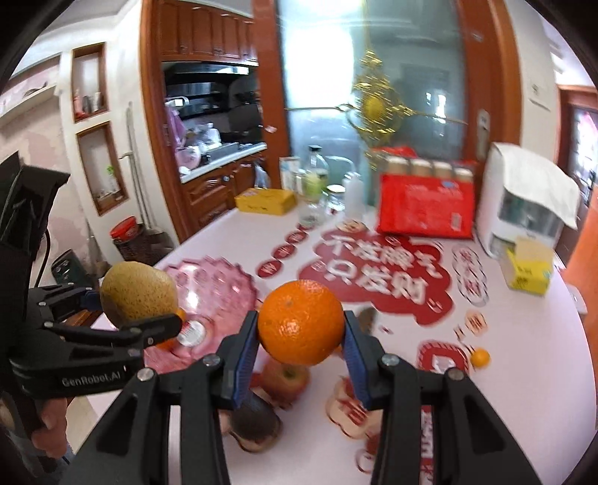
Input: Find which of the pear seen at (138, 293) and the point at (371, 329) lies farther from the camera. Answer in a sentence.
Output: Of the pear seen at (138, 293) and the point at (371, 329), the camera is farther from the point at (371, 329).
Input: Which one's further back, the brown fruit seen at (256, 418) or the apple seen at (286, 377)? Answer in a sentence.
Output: Seen from the camera, of the brown fruit seen at (256, 418) and the apple seen at (286, 377) the further one is the apple.
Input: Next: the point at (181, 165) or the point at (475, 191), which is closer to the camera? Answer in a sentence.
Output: Between the point at (181, 165) and the point at (475, 191), the one that comes first in depth is the point at (475, 191).
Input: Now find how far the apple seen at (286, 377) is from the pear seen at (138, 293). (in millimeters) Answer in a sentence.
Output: Going straight from the pear seen at (138, 293) to the apple seen at (286, 377) covers 191 mm.
